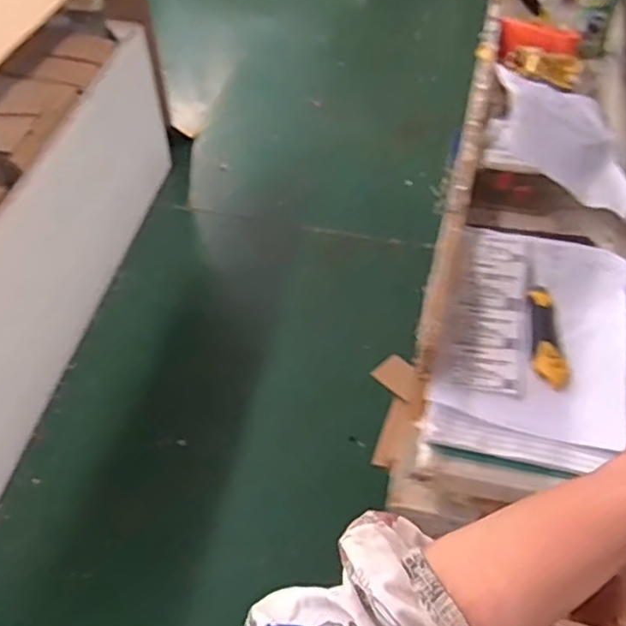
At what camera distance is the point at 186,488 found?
1747 millimetres

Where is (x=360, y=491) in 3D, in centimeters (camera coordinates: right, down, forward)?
(12.2, 45.5, 157.8)

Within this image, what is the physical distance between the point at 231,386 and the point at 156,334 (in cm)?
27.9

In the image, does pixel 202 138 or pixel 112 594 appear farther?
pixel 202 138

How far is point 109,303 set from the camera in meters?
1.98

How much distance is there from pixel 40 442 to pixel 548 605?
1.63 m

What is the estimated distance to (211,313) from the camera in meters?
2.06

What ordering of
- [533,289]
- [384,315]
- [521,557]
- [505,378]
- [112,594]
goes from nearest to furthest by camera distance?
[521,557] < [505,378] < [533,289] < [112,594] < [384,315]

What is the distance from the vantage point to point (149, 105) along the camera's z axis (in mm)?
2201

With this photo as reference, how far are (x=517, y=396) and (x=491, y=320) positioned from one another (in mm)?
115

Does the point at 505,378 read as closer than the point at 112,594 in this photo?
Yes

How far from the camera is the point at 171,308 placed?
2036 mm

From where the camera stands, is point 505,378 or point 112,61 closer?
point 505,378

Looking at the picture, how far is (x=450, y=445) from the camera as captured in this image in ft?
2.12

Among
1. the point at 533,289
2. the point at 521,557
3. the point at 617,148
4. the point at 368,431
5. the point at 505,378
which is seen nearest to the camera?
the point at 521,557

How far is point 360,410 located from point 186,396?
534 mm

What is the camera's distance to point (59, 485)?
5.316 feet

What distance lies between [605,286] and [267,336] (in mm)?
1355

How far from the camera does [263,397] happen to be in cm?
194.6

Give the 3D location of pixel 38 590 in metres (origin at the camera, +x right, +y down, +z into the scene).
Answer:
(-0.630, 0.639, 1.416)

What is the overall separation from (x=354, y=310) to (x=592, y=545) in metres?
1.72

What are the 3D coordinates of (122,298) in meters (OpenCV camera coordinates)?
(-0.582, -0.036, 2.003)

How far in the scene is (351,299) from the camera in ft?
6.61
